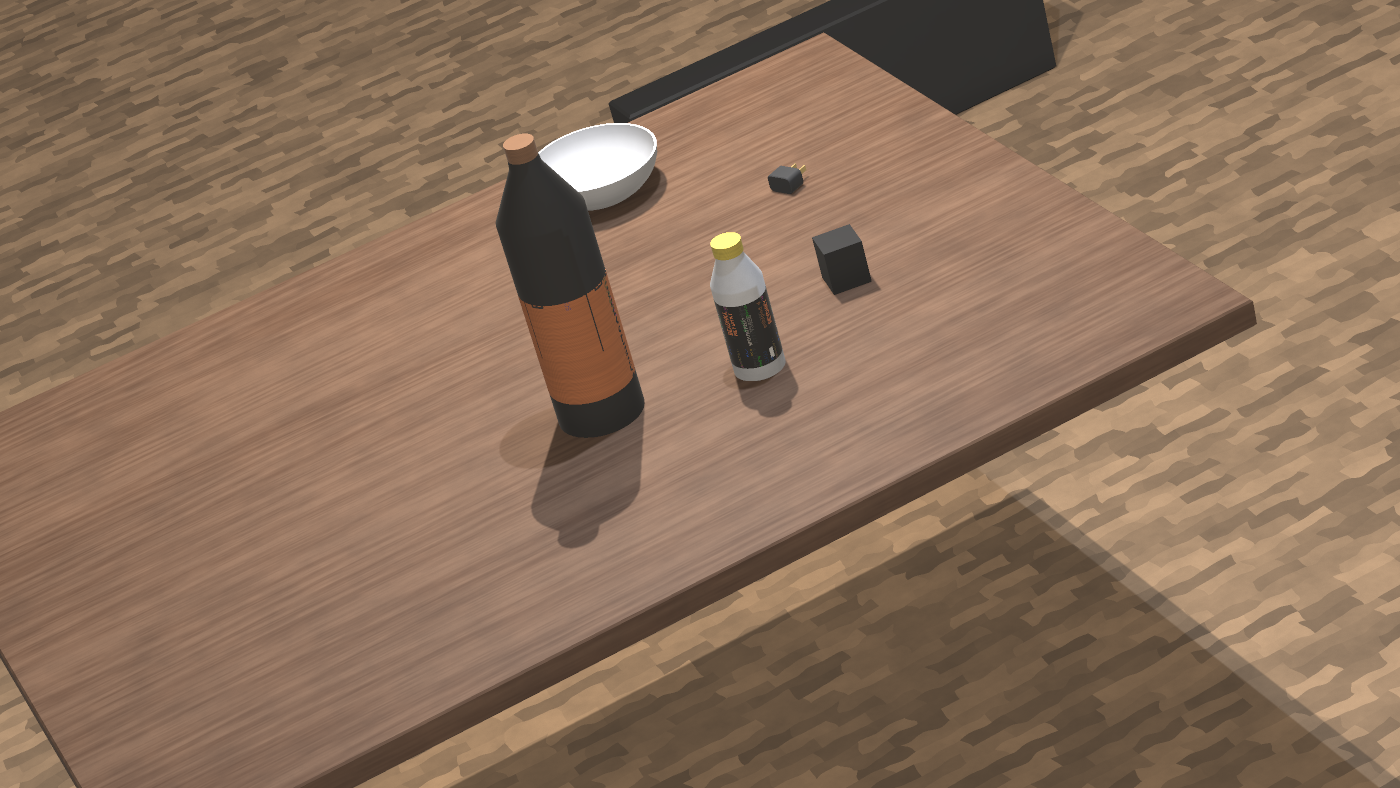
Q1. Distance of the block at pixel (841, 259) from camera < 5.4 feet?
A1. No.

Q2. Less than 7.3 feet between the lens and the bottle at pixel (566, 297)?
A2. No.

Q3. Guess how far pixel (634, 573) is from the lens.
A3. 9.5 feet.

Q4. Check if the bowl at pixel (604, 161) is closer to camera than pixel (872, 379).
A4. No.

